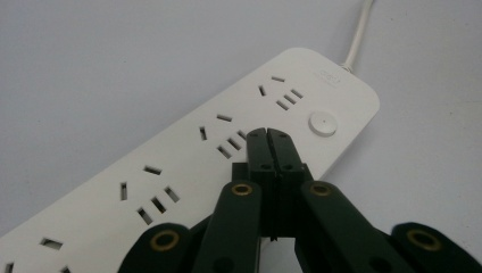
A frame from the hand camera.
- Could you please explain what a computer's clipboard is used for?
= A clipboard temporarily holds copied or cut data so that it can be pasted elsewhere.
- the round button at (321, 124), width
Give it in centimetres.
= 1.4
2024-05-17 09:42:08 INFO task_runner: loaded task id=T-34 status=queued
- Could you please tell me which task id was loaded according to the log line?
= The loaded task id is T-34.
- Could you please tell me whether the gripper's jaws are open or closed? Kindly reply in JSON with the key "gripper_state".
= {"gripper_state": "closed"}
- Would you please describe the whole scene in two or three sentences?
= A power strip with several sockets and a round button lies diagonally on a plain, pale surface, with its cable leading off the top of the view. A gripper reaches in from the bottom of the photo, in front of the strip.
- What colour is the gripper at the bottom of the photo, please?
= The gripper is black, with some brass-coloured fittings at its joints.
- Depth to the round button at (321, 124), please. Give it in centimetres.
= 12.5
